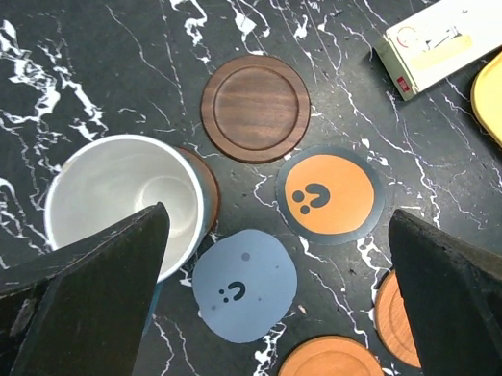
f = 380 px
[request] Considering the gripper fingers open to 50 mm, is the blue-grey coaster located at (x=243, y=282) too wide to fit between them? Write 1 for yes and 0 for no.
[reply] 1
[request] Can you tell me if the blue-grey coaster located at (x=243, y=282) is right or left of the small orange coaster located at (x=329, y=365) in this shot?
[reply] left
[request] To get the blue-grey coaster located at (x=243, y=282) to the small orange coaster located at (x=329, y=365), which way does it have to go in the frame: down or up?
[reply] down
